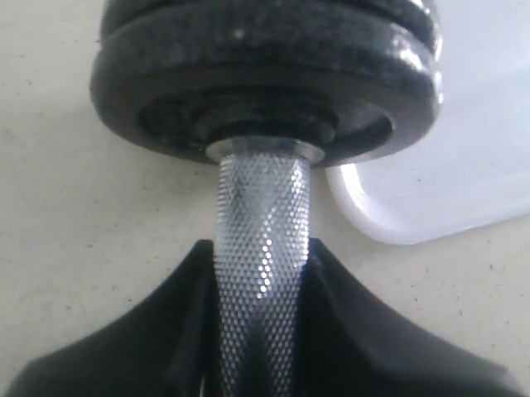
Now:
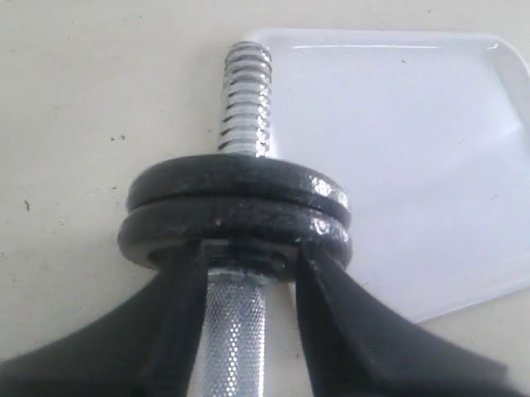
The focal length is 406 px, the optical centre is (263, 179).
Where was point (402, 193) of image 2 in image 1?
[445, 91]
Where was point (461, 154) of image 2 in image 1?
[513, 48]
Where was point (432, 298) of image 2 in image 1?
[476, 211]
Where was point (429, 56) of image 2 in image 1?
out of view
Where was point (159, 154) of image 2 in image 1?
hidden
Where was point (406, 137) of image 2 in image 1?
[450, 24]
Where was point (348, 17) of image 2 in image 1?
out of view
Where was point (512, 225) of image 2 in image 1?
out of view
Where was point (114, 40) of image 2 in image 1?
out of view
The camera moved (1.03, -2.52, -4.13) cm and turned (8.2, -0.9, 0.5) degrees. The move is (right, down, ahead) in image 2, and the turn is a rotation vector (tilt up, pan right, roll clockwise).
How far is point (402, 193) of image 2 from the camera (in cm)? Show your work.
In image 1: (445, 91)
Lens distortion: small
Without the rotation = (445, 91) rotated by (-8.2, 0.9, -0.5) degrees = (448, 148)
Parallax in x = 448 - 402 = 46 px
Pixels from centre = 448 - 263 = 185 px
Depth = (focal length * move right - pixels from centre * move ahead) / parallax = (406 * 1.03 - 185 * (-4.13)) / 46 = (418.18 - (-764.05)) / 46 = 1182.23 / 46 = 25.7 cm
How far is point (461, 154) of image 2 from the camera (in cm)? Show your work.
In image 1: (513, 48)
Lens distortion: small
Without the rotation = (513, 48) rotated by (-8.2, 0.9, -0.5) degrees = (512, 107)
Parallax in x = 512 - 461 = 51 px
Pixels from centre = 512 - 263 = 249 px
Depth = (focal length * move right - pixels from centre * move ahead) / parallax = (406 * 1.03 - 249 * (-4.13)) / 51 = (418.18 - (-1028.37)) / 51 = 1446.55 / 51 = 28.4 cm
